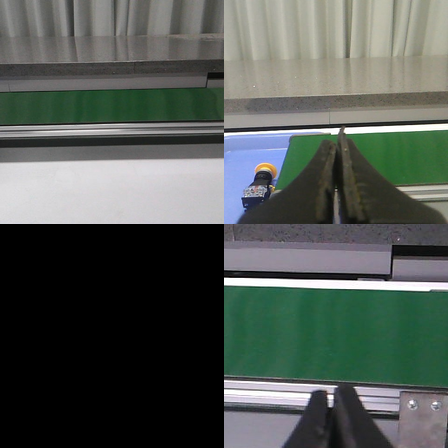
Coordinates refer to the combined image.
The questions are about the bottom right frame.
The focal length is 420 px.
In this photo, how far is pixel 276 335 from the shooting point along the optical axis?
352mm

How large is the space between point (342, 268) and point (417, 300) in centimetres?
21.8

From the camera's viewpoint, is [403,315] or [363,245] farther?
[363,245]

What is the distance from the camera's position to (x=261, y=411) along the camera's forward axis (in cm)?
34.9

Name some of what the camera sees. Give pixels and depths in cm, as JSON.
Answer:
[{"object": "metal bracket", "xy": [423, 423], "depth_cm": 29.8}]

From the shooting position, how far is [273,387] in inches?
12.00

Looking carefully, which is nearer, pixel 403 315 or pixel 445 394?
pixel 445 394

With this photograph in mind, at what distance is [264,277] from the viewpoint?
0.616 m

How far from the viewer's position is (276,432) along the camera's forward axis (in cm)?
35.7

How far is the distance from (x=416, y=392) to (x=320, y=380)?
6.6cm

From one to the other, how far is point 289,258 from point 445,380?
36.0 centimetres

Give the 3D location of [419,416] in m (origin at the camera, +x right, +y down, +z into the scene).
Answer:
(0.057, 0.054, 0.295)

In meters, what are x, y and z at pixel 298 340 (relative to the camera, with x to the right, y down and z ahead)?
(-0.031, 0.004, 0.345)

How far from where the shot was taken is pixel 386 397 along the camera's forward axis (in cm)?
29.6

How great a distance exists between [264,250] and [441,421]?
38.8cm

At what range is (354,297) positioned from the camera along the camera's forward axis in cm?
40.5

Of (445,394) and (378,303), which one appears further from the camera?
(378,303)

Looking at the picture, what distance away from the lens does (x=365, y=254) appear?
0.578m
